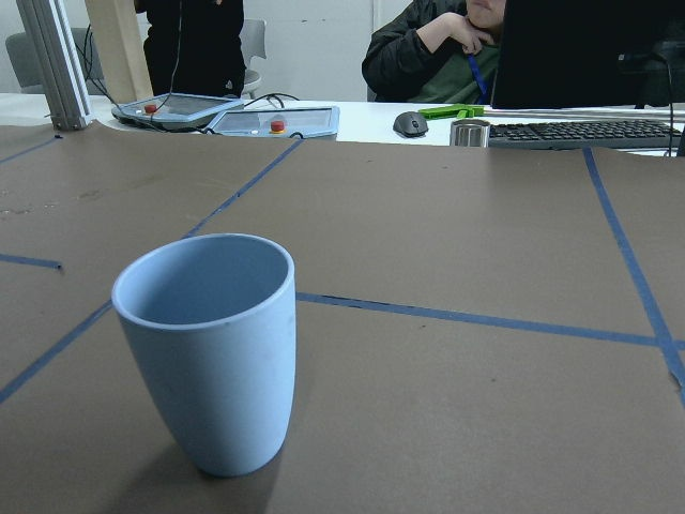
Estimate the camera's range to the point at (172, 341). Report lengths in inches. 7.5 inches
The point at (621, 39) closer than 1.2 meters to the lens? yep
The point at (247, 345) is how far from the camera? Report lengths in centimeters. 20.2 centimeters
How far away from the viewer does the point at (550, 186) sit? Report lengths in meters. 0.563 meters
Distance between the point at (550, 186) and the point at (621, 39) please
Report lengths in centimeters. 30.0 centimeters
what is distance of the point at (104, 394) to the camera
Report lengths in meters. 0.305 meters
